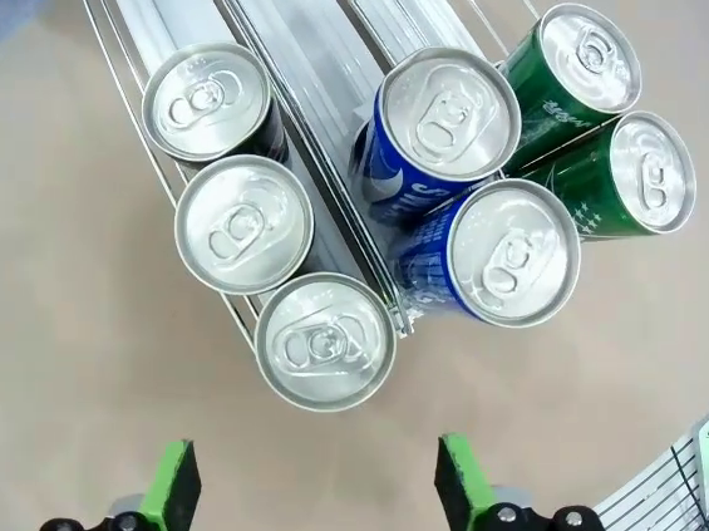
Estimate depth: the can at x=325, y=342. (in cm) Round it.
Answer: About 17 centimetres from the camera.
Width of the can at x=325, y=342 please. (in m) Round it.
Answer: Something like 0.05 metres.
